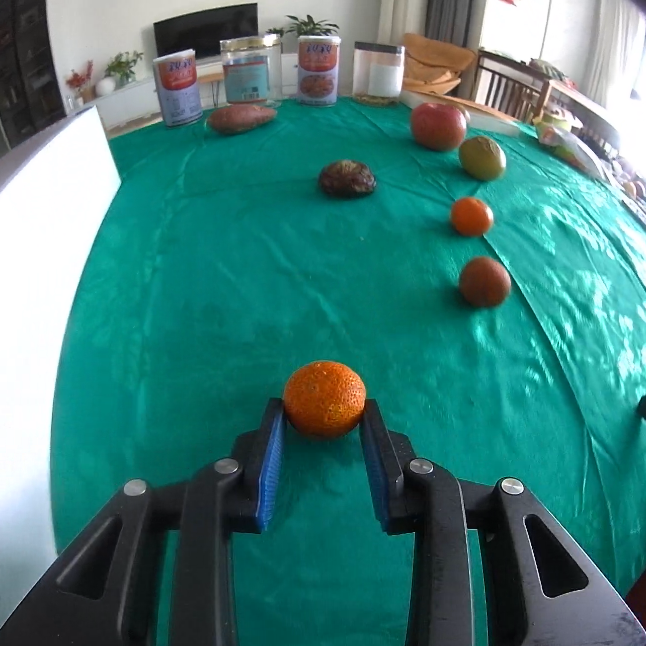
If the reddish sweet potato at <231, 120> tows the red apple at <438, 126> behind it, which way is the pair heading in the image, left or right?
Left.

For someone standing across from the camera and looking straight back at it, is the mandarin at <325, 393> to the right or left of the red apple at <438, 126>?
Right.

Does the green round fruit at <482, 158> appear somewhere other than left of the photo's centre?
Yes.

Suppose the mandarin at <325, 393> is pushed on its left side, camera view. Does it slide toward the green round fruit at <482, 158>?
Yes.

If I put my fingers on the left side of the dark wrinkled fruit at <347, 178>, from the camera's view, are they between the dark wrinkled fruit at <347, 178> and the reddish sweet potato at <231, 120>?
Yes.

